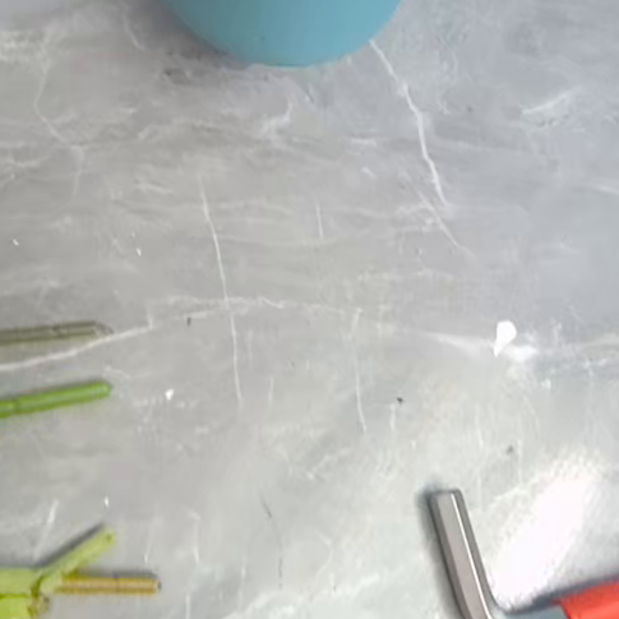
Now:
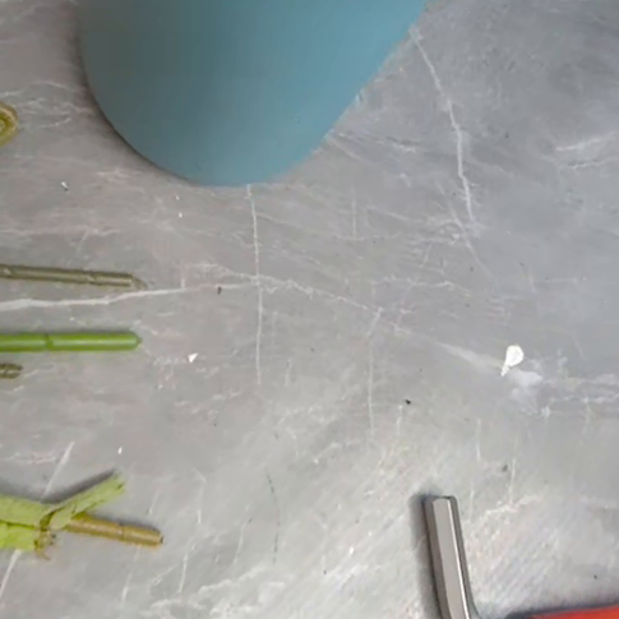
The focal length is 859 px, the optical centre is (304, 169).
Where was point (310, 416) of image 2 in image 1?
[299, 432]
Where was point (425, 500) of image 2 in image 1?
[430, 498]
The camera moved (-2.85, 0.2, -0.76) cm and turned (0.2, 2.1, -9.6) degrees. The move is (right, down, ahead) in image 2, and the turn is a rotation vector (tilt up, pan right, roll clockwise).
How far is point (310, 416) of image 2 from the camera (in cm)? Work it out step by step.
In image 1: (299, 432)
Lens distortion: small, but non-square pixels can throw off triangulation
Depth by eye ≈ 29.9 cm
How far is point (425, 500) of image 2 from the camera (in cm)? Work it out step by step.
In image 1: (430, 498)
Lens distortion: small, but non-square pixels can throw off triangulation
Depth by eye ≈ 30.5 cm
